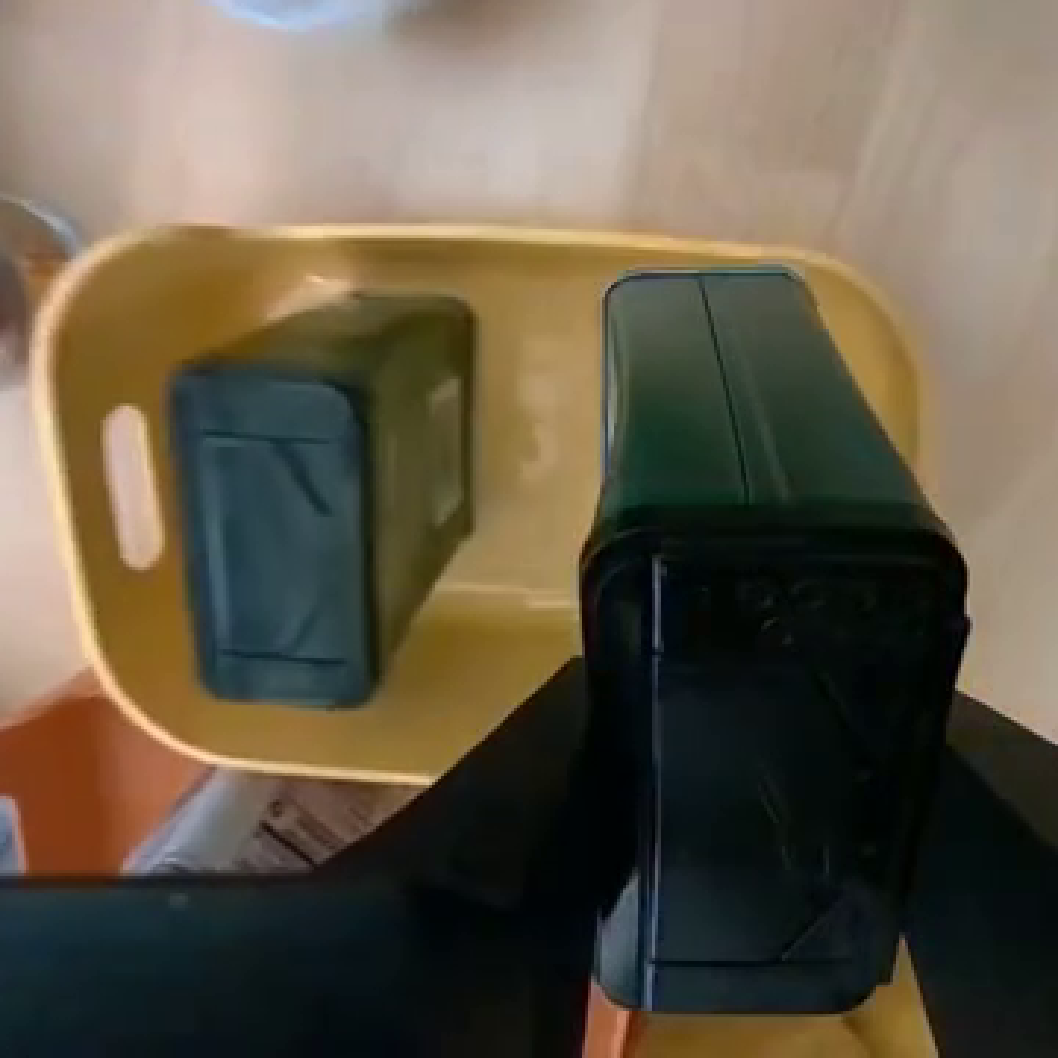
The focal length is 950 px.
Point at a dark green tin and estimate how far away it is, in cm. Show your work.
Location: (771, 636)
Opposite edges: (583, 640), (962, 640)
Apparent size = 962 - 583 = 379 px
True size ≈ 3.2 cm
Depth = focal length * true size / apparent size = 950 * 3.2 / 379 = 8.0 cm
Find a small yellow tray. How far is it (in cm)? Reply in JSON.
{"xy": [486, 324], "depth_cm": 21.4}
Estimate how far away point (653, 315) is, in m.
0.12
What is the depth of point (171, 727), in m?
0.19
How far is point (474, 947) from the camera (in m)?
0.05
